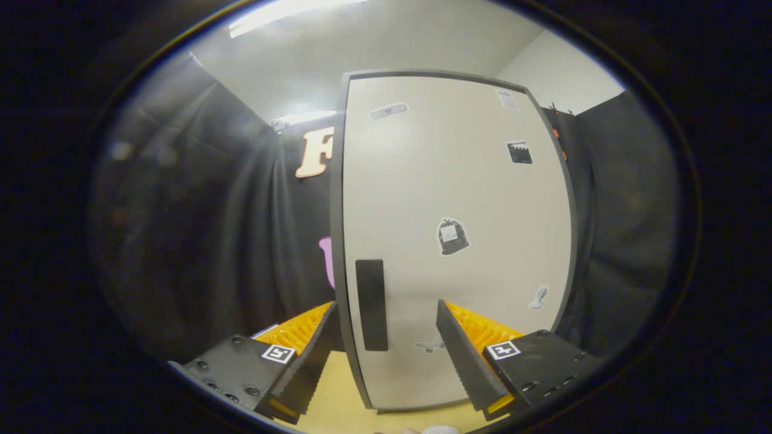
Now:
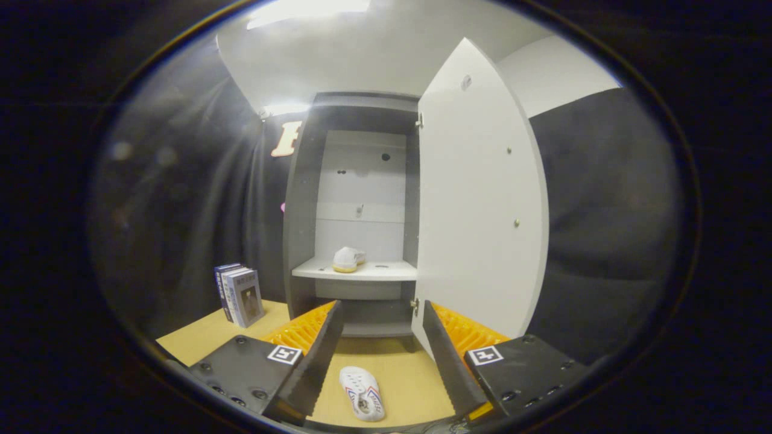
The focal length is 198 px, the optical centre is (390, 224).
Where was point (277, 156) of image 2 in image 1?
[303, 176]
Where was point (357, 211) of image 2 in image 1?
hidden
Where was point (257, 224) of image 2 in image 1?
[292, 259]
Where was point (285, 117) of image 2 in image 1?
[305, 125]
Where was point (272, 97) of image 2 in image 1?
[286, 105]
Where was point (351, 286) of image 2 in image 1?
hidden
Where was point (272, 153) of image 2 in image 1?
[297, 172]
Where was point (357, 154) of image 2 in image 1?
hidden
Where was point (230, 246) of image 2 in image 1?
[262, 286]
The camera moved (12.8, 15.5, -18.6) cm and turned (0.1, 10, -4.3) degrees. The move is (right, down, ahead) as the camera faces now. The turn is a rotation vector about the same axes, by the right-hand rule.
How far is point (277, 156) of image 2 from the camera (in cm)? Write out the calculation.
Match in image 1: (303, 176)
Lens distortion: too large to triangulate
Estimated depth ≈ 99.6 cm
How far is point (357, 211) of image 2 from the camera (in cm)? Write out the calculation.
Match in image 1: hidden, so can't triangulate
Estimated depth ≈ 75.0 cm
